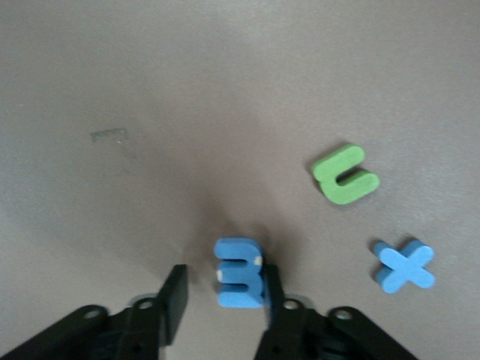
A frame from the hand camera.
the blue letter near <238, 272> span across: 2 centimeters
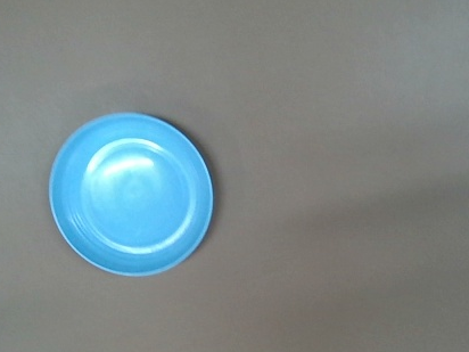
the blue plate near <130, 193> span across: 20 centimeters
